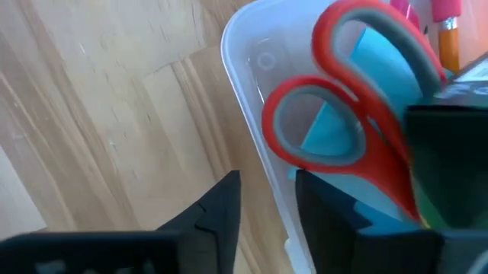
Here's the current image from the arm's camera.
Scanning the image column by column from left to right, which do you reach first, the red-handled scissors at pixel [344, 106] or the pencil at pixel [450, 42]? Answer in JSON.
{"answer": "the red-handled scissors"}

In this photo, which edge of the pencil at pixel [450, 42] faces toward the red-handled scissors at pixel [344, 106]: left or right? Answer in JSON.
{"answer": "left"}

